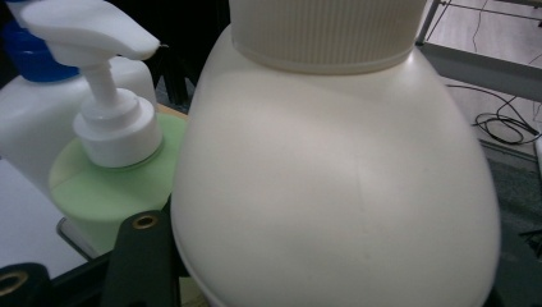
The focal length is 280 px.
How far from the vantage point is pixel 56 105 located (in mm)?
150

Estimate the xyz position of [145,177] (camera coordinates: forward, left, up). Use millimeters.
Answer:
(132, 60, -11)

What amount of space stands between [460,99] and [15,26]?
6.559ft

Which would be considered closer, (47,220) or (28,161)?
(28,161)

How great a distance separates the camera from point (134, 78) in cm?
19.1

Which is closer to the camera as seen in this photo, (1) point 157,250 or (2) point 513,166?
(1) point 157,250

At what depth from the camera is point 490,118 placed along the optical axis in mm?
1537

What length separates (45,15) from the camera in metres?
0.093

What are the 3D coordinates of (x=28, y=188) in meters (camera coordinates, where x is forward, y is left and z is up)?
(0.355, 0.311, -0.046)

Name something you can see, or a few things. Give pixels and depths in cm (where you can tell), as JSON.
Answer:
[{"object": "cream bottle", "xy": [332, 178]}, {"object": "green bottle", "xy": [101, 192], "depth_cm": 12.7}]

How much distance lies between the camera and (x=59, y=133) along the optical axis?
0.155 m

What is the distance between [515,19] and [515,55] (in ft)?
2.330

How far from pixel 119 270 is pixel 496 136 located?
1824mm

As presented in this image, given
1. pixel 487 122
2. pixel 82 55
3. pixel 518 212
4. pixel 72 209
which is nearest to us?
pixel 82 55

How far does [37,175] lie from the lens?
164mm

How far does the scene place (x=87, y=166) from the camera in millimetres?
134

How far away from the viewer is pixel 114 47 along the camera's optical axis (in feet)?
0.306

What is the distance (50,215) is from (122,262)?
35.2cm
